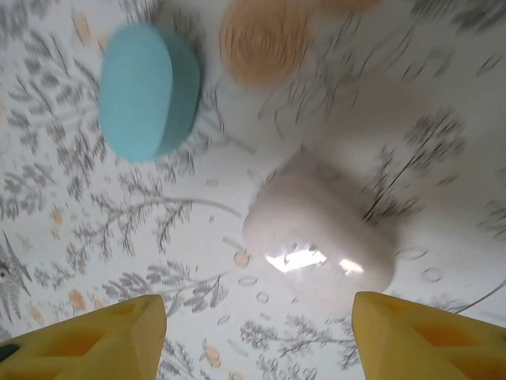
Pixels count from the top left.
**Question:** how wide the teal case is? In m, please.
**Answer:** 0.045 metres.

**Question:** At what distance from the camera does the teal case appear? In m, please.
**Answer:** 0.125 metres.

